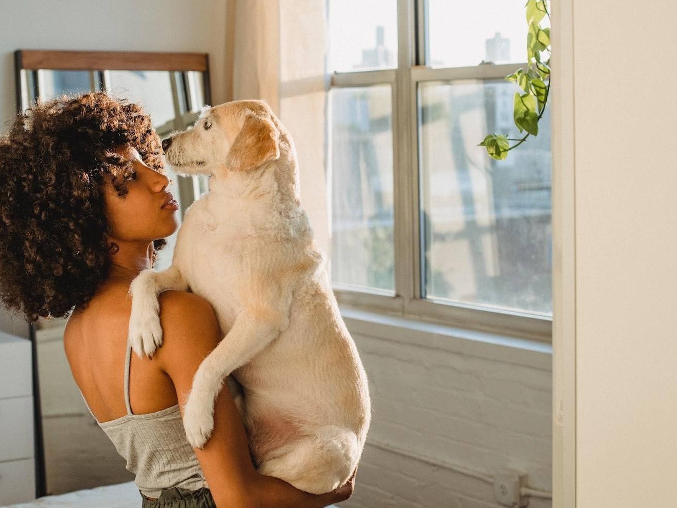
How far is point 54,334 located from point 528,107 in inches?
86.5

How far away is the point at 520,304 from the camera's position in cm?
263

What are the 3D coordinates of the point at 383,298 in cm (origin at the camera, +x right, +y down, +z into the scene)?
(18, 18, 310)

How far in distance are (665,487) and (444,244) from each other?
217 cm

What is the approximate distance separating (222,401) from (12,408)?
6.49ft

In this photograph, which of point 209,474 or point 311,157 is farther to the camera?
point 311,157

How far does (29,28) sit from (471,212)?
6.20 feet

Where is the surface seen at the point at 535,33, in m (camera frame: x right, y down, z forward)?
(0.33, -0.38, 1.34)

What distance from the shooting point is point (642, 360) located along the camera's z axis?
734 mm

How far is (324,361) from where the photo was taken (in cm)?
119

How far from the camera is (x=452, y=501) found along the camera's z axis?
2684 mm

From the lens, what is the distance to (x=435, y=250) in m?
2.93

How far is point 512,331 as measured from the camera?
8.54ft

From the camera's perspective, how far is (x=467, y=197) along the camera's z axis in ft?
9.11

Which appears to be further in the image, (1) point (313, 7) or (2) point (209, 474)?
(1) point (313, 7)

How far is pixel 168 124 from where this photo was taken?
3.26 metres

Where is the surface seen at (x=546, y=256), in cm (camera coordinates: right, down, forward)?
(66, 1, 252)

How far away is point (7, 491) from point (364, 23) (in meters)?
2.21

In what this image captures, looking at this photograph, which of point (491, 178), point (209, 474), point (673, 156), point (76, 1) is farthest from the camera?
point (76, 1)

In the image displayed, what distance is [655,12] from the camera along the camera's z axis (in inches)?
27.5

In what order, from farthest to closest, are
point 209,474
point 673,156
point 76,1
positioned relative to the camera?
point 76,1 > point 209,474 > point 673,156

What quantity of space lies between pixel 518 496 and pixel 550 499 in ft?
0.37
